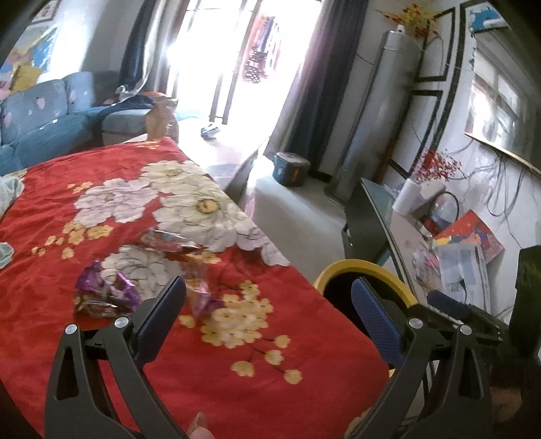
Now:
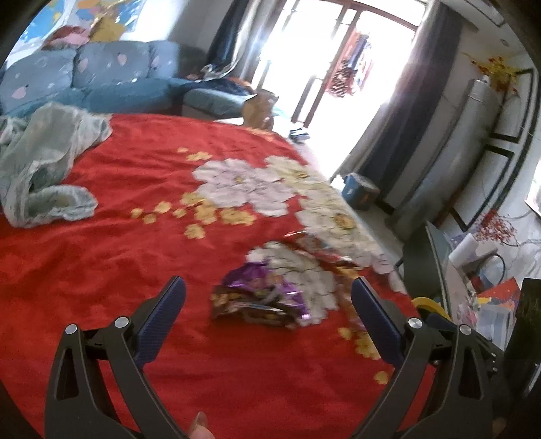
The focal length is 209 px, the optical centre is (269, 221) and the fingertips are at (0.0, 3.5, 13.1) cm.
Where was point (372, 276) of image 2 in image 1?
[237, 255]
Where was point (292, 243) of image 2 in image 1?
[140, 242]
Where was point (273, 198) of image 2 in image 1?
[135, 204]
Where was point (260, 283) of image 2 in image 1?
[96, 283]
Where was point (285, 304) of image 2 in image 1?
[115, 298]
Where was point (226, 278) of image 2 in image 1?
[78, 284]
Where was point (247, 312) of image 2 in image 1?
[89, 308]
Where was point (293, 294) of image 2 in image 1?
[128, 289]
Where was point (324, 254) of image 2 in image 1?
[165, 245]
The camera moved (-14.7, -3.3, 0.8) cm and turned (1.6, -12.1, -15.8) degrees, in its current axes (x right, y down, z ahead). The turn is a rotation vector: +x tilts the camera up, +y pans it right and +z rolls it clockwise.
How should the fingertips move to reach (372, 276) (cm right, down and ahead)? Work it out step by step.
Same point in image 1: (237, 255)
Lens distortion: too large to triangulate
Estimated depth ≈ 26.9 cm
Right of the camera ≈ 15.1 cm
Down from the camera ≈ 8.0 cm
Offset = (right, down, depth) − fingertips = (15.1, 8.0, 26.9) − (0.0, 3.5, 13.1) = (15.1, 4.5, 13.8) cm
Would the fingertips close on that exact spot? no
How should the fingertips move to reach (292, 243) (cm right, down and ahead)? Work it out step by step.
Same point in image 1: (140, 242)
Lens distortion: too large to triangulate
Estimated depth ≈ 25.3 cm
Right of the camera = (x − centre x) × depth ÷ focal length = (292 − 269) × 25.3 ÷ 209 = 2.8 cm
Down from the camera = (y − centre y) × depth ÷ focal length = (243 − 221) × 25.3 ÷ 209 = 2.7 cm
Offset = (right, down, depth) − fingertips = (2.8, 2.7, 25.3) − (0.0, 3.5, 13.1) = (2.8, -0.8, 12.2) cm
Would the fingertips close on that exact spot? no
